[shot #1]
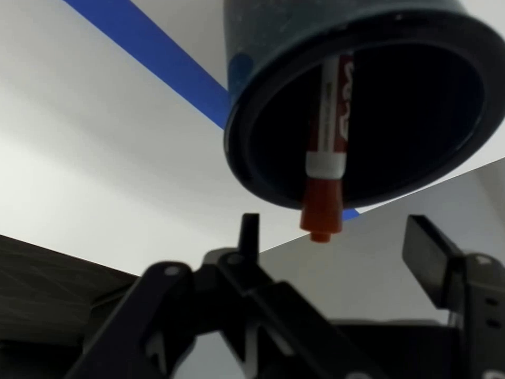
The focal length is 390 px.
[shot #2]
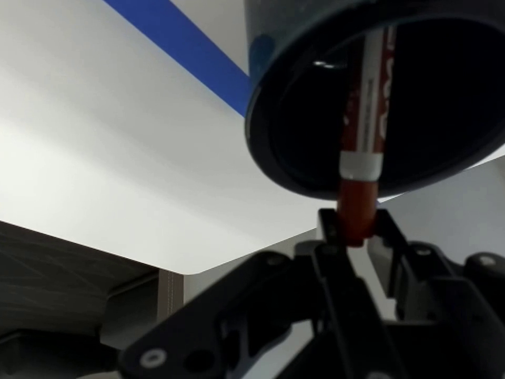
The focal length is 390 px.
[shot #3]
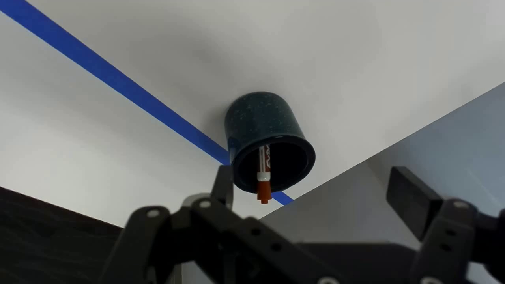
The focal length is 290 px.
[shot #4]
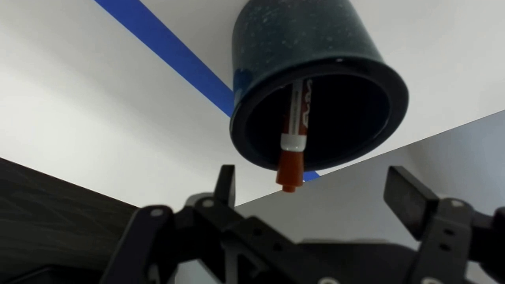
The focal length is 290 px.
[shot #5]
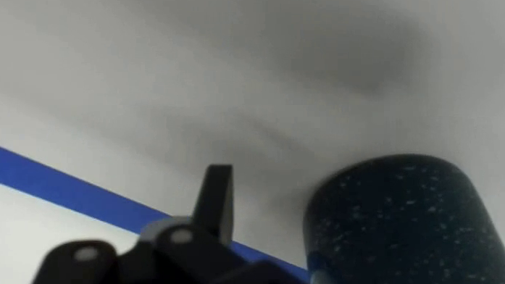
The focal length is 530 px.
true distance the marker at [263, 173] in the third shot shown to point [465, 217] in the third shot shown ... 25.0 cm.
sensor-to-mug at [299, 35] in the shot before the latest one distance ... 14.8 cm.
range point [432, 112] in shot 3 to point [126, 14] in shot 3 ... 45.0 cm.
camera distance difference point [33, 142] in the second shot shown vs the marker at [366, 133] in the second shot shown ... 11.4 cm.
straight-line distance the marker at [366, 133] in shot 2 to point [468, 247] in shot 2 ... 93.9 cm.
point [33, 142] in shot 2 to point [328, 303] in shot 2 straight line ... 23.6 cm.
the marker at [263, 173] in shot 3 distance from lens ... 34.8 cm.
